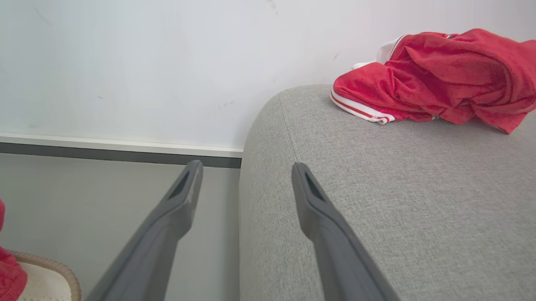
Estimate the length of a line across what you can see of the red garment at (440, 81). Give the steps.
Physical span ≈ 8.2 cm
Opposite edges: (438, 117), (444, 34)
Span in pixels = √((444 − 438)² + (117 − 34)²) = 83 px
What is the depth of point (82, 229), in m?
0.475
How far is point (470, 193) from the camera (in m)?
0.180
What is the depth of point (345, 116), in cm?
27.3
